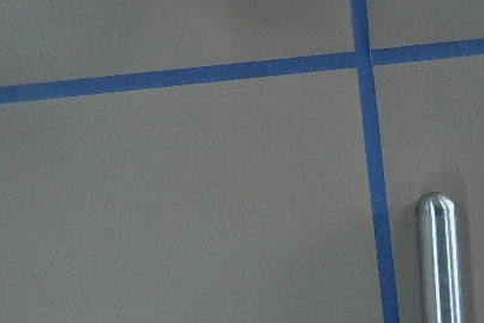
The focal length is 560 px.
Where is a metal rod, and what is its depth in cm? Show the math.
Position in the image: (438, 233)
Edges: (422, 309), (462, 307)
Size in the image = √((462 - 422)² + (309 - 307)²) = 40 px
True size ≈ 2.3 cm
Distance = focal length · true size / size in the image = 560 · 2.3 / 40 = 32.2 cm
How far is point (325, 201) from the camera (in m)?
0.335
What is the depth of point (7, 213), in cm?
32.3
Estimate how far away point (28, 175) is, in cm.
32.4
